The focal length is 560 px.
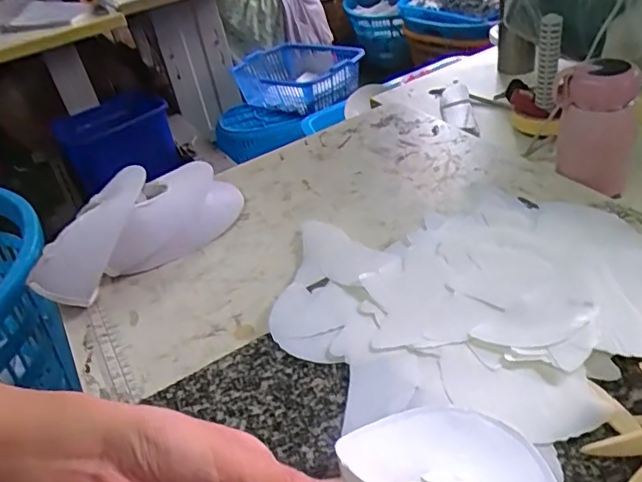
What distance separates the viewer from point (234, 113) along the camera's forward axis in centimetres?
190.4

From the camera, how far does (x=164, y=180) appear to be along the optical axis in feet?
2.045

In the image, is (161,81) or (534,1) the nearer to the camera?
(534,1)

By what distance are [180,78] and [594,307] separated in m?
1.882

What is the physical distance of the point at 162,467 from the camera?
26.8cm

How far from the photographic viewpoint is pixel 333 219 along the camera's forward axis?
24.77 inches

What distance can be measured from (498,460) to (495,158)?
1.376ft

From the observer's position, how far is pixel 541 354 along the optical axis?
399 millimetres

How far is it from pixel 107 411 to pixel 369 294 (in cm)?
25.4

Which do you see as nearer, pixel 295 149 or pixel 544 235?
pixel 544 235

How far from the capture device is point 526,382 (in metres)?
0.390

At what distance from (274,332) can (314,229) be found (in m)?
0.162

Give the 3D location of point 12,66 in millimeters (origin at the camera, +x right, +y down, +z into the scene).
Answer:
(-1086, -612, 1967)

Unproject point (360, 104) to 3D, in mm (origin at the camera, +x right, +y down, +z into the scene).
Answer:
(71, -247, 1011)

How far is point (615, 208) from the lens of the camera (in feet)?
1.836

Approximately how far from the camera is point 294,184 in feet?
2.218

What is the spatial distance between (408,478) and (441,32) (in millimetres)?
2429

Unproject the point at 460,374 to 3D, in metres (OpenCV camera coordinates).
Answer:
(0.101, 0.096, 0.406)

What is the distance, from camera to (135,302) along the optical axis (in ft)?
1.861

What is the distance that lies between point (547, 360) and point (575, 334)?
28 mm

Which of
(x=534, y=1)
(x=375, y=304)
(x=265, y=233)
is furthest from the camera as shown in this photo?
(x=534, y=1)

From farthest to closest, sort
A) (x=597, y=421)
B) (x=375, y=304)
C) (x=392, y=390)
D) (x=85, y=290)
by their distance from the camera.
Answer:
(x=85, y=290) → (x=375, y=304) → (x=392, y=390) → (x=597, y=421)

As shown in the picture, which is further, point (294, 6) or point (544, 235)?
point (294, 6)
